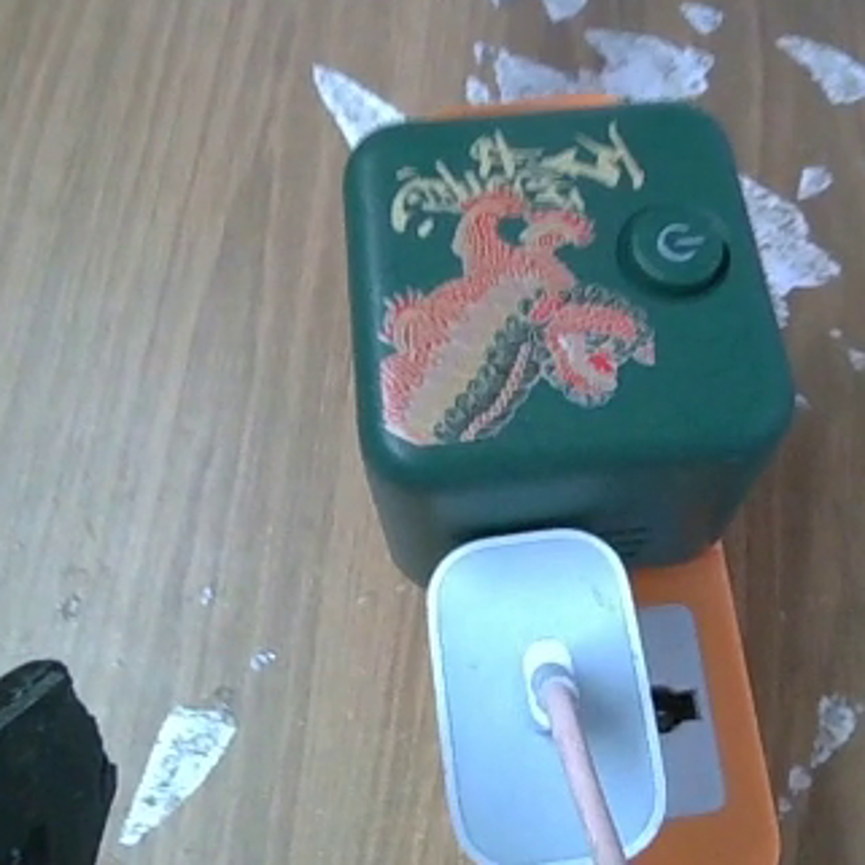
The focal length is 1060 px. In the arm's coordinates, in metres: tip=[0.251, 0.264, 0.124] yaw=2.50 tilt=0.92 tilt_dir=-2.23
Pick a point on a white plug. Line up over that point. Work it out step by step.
White plug: pixel (548, 661)
Where the gripper would land: (524, 762)
Gap right in the image ~ 0.003 m
Gap up in the image ~ 0.012 m
Image right, in the arm's axes = (cos(yaw), sin(yaw)) = (cos(2.50), sin(2.50)) = (-0.801, 0.598)
Image up, in the arm's axes = (-sin(yaw), cos(yaw)) = (-0.598, -0.801)
Move = gap right * image right + gap up * image up = 0.003 * (-0.801, 0.598) + 0.012 * (-0.598, -0.801) = (-0.010, -0.008) m
Target = tip + move = (0.251, 0.264) + (-0.010, -0.008) = (0.241, 0.256) m
Distance to move = sqrt((-0.010)**2 + (-0.008)**2) = 0.013 m
Already lined up (within 0.02 m)? 0.013 < 0.02, so yes
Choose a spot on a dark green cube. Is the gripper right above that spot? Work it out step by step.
Dark green cube: pixel (569, 365)
Where the gripper would land: (524, 762)
Gap right in the image ~ 0.006 m
Gap up in the image ~ 0.046 m
Image right, in the arm's axes = (cos(yaw), sin(yaw)) = (cos(2.50), sin(2.50)) = (-0.801, 0.598)
Image up, in the arm's axes = (-sin(yaw), cos(yaw)) = (-0.598, -0.801)
Move = gap right * image right + gap up * image up = 0.006 * (-0.801, 0.598) + 0.046 * (-0.598, -0.801) = (-0.032, -0.033) m
Target = tip + move = (0.251, 0.264) + (-0.032, -0.033) = (0.219, 0.231) m
Distance to move = sqrt((-0.032)**2 + (-0.033)**2) = 0.046 m
Lined up (within 0.02 m)? 0.046 >= 0.02, so no
